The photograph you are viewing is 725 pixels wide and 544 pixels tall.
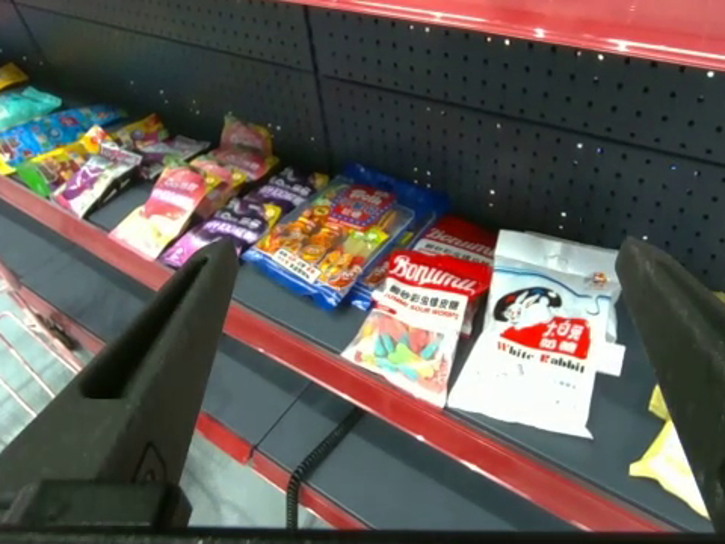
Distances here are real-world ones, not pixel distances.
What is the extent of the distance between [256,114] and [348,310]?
0.427 meters

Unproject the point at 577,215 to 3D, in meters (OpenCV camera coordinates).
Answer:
(0.276, -0.072, 0.621)

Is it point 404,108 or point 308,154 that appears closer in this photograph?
point 404,108

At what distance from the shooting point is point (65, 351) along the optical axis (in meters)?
1.137

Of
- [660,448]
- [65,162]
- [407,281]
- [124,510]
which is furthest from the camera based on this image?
[65,162]

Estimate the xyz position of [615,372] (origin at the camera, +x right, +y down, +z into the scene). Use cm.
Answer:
(26.4, 10.5, 50.2)

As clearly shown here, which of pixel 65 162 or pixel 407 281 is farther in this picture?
pixel 65 162

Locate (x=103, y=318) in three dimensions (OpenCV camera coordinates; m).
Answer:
(-0.591, 0.106, 1.172)

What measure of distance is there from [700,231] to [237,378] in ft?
2.760

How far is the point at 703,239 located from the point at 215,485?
3.026ft

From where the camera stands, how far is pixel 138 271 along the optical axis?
0.743 m

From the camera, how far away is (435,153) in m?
0.686

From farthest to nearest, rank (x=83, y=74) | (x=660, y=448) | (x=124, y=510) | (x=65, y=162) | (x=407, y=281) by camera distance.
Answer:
(x=83, y=74) → (x=65, y=162) → (x=407, y=281) → (x=660, y=448) → (x=124, y=510)

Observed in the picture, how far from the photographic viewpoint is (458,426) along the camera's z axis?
49.8 cm

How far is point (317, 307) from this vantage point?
0.615 m

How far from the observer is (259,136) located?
0.871 metres

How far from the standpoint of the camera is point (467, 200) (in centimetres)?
70.5

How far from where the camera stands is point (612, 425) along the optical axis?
0.477 metres

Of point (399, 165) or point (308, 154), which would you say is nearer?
point (399, 165)

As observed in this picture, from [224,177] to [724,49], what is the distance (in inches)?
28.35

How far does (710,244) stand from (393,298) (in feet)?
1.203

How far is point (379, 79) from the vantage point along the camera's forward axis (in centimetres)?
65.6

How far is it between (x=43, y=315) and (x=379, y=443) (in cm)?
89.5
